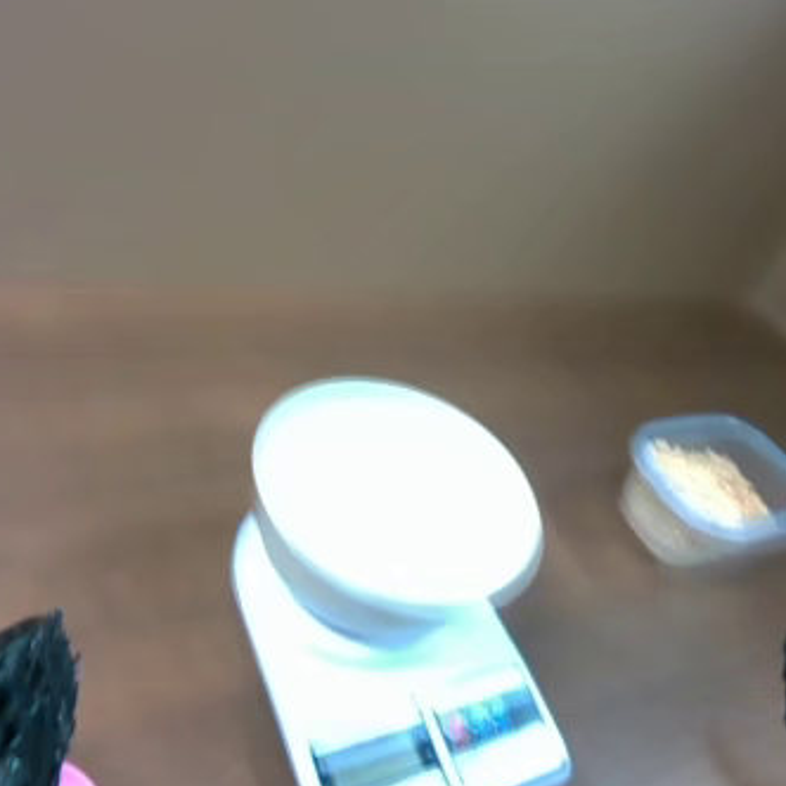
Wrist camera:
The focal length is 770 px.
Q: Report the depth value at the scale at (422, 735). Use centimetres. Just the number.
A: 41.1
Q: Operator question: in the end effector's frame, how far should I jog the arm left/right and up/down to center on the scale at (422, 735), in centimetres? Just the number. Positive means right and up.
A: [-1.3, -27.5]
